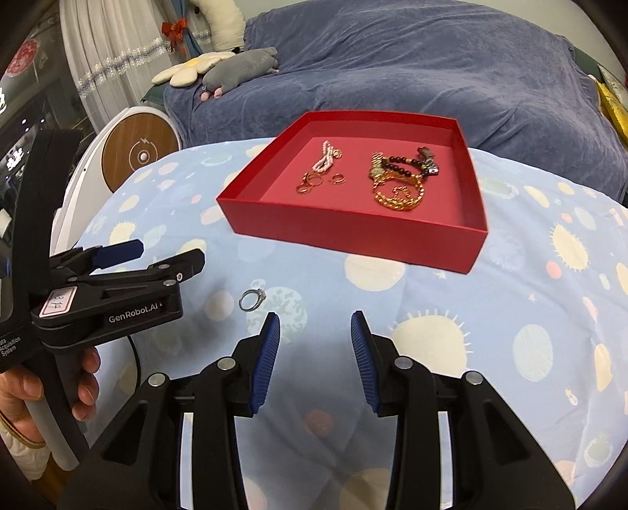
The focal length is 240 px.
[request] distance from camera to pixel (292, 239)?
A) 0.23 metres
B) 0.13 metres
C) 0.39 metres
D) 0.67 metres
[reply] A)
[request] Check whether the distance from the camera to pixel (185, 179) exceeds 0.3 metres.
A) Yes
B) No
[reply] A)
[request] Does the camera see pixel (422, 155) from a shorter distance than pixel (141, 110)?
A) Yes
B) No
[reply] A)
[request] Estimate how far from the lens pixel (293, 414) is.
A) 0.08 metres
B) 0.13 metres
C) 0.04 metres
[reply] B)
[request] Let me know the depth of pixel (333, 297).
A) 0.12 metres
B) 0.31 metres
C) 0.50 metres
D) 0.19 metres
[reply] D)
